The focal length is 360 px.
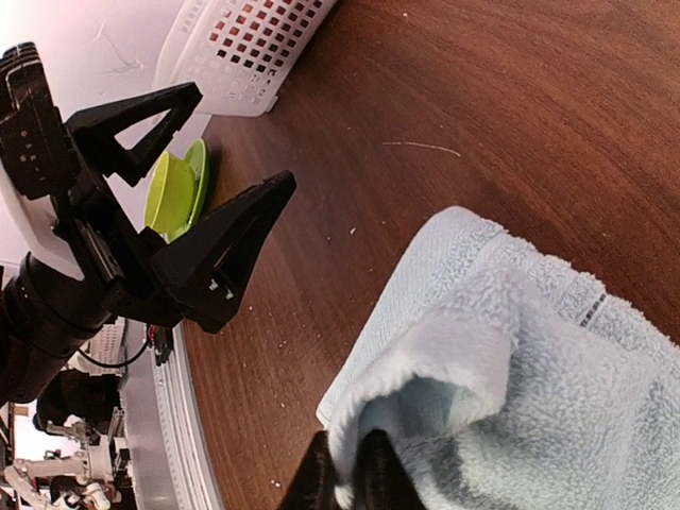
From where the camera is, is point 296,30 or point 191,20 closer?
point 296,30

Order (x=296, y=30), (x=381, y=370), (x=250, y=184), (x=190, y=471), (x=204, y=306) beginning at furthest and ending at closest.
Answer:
(x=190, y=471) → (x=250, y=184) → (x=296, y=30) → (x=204, y=306) → (x=381, y=370)

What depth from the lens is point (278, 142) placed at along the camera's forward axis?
0.299 m

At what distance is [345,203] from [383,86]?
0.079 m

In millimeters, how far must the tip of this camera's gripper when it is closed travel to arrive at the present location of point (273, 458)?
181

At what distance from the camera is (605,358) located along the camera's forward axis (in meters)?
0.091

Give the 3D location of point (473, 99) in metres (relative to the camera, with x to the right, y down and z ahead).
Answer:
(0.063, -0.076, 0.159)

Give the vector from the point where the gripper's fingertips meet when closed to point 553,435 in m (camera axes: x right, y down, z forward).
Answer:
(0.066, 0.005, 0.002)

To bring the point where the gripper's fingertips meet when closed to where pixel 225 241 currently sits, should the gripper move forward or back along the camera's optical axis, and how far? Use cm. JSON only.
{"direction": "forward", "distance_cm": 5.2}

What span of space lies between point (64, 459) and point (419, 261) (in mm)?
1192

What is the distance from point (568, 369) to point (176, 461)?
476 mm

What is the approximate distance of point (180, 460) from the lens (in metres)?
0.377

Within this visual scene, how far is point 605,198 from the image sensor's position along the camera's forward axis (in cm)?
10.9

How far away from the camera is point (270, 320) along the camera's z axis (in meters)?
0.260

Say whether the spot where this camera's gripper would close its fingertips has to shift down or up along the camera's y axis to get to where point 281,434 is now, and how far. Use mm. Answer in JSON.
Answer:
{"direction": "down", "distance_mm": 74}

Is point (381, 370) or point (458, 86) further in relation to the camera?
point (458, 86)

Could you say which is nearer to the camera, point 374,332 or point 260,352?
point 374,332

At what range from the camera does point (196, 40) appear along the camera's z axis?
219 mm

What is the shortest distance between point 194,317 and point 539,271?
0.477 feet

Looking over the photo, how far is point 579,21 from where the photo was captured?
11.7 cm

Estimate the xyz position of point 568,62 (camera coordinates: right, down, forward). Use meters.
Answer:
(0.099, -0.084, 0.122)

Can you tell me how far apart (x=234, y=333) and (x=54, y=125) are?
0.804ft

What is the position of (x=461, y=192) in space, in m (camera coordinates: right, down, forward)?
(0.053, -0.027, 0.158)

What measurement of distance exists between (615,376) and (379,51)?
228 mm

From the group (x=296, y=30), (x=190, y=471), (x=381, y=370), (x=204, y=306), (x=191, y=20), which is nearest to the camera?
(x=381, y=370)

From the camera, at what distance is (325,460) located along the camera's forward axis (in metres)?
0.077

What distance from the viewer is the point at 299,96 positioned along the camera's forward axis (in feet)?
0.946
